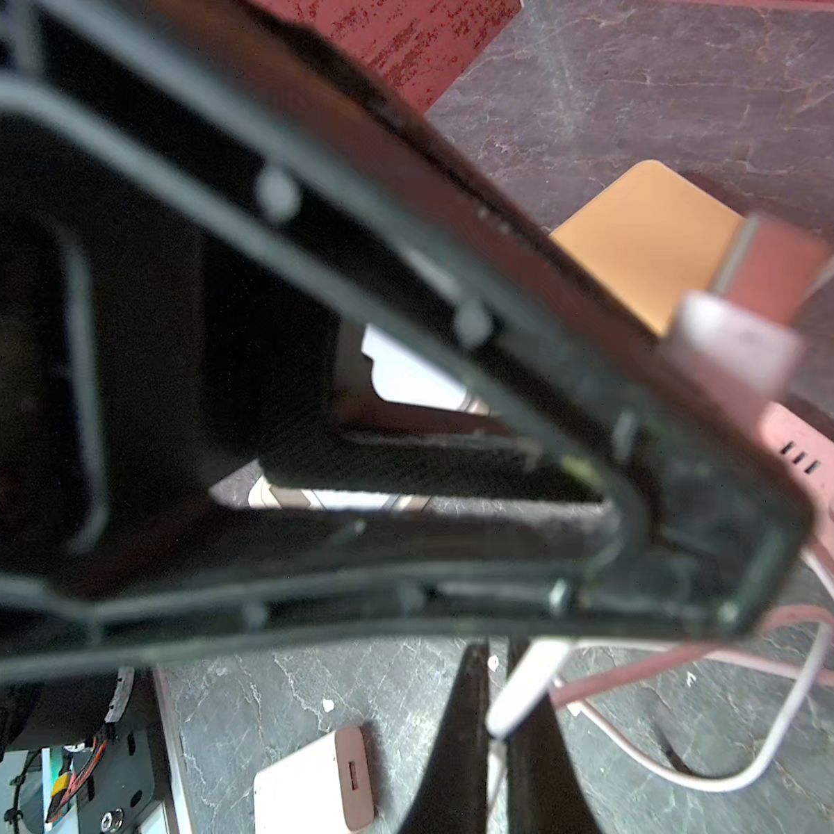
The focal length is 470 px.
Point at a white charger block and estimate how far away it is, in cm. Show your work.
Position in the image: (311, 791)
Endpoints: (254, 784), (369, 778)
Span in the image = √((369 − 254)² + (784 − 778)²) = 115 px
Physical span ≈ 6.7 cm
Distance from the camera = focal length × physical span ÷ span in the image = 470 × 6.7 ÷ 115 = 27.4 cm
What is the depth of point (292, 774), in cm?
26.2
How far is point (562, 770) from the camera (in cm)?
6.4
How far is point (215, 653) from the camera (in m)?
0.04
